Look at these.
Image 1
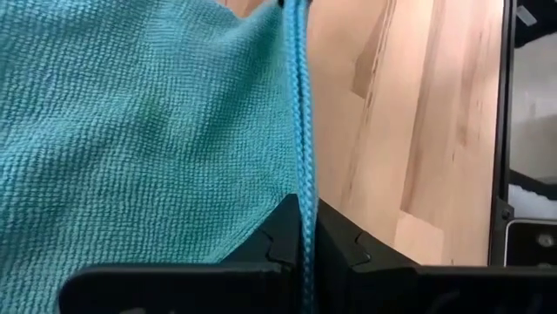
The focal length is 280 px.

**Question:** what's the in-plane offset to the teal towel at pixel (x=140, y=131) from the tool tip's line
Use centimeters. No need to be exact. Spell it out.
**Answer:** Left by six centimetres and up by three centimetres.

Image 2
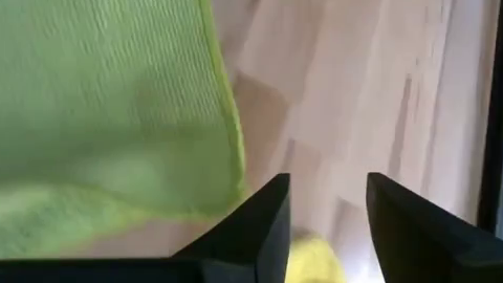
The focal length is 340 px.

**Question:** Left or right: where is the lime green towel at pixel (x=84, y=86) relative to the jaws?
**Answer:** Left.

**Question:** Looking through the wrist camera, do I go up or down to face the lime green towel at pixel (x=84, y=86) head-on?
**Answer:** Up.

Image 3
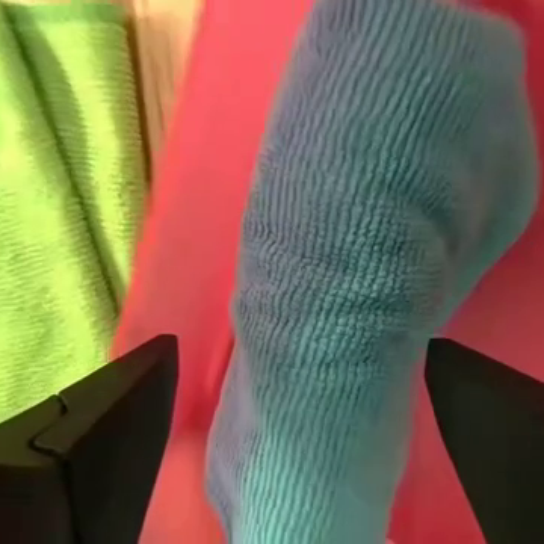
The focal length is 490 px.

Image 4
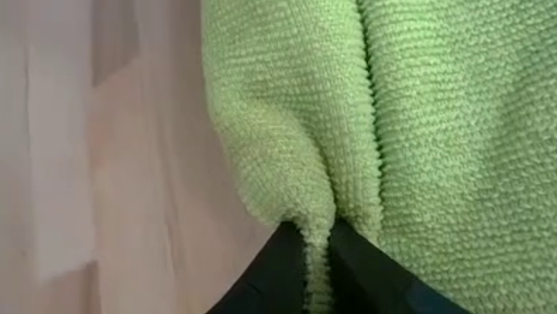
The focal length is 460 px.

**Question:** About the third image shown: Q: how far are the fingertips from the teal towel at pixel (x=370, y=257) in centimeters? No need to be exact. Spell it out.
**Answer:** Three centimetres.

